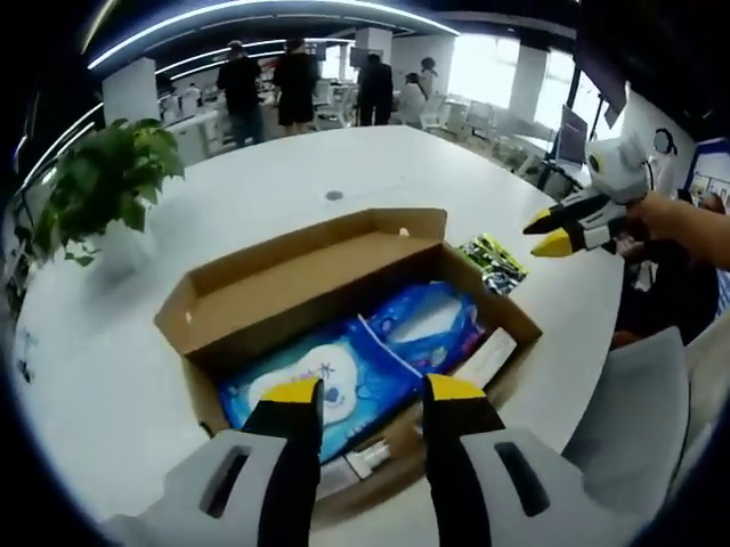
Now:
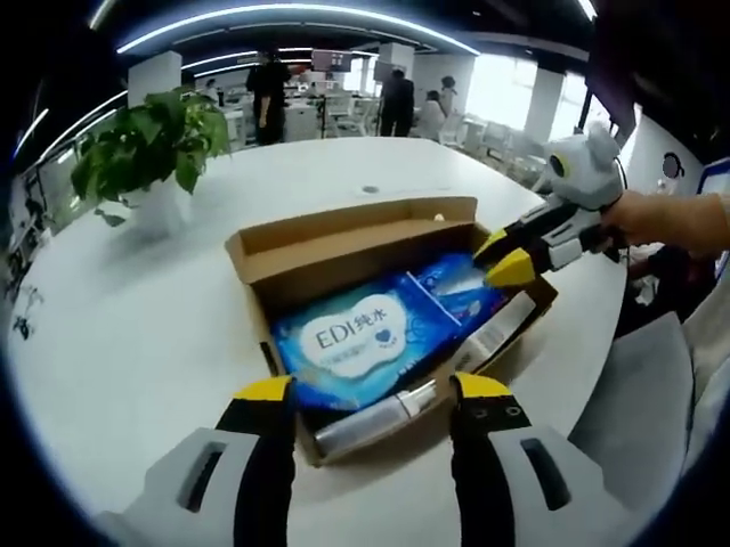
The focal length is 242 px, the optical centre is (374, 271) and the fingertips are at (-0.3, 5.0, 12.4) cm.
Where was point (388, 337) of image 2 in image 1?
[336, 396]
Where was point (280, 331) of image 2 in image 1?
[229, 389]
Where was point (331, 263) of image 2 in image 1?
[272, 320]
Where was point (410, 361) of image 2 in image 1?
[359, 423]
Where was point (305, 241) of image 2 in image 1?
[260, 272]
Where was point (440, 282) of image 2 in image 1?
[397, 325]
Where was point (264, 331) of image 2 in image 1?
[206, 403]
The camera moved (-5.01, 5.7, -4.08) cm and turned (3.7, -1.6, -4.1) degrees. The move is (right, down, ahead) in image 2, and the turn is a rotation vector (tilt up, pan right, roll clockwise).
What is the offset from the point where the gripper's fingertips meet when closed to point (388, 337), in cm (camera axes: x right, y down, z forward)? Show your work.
Match in image 1: (336, 396)
Lens distortion: too large to triangulate
Estimated depth: about 22.7 cm
Right of the camera: about 1.4 cm
Down from the camera: about 6.4 cm
Offset = (right, down, depth) - fingertips = (1.4, 6.4, 22.7) - (-0.3, 5.0, 12.4) = (1.7, 1.4, 10.3) cm
Would the fingertips close on that exact spot? no
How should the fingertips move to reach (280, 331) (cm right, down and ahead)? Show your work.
Match in image 1: (229, 389)
Lens distortion: too large to triangulate
Estimated depth: about 22.0 cm
Right of the camera: about -9.3 cm
Down from the camera: about 5.9 cm
Offset = (right, down, depth) - fingertips = (-9.3, 5.9, 22.0) - (-0.3, 5.0, 12.4) = (-9.0, 0.9, 9.6) cm
Would the fingertips close on that exact spot? no
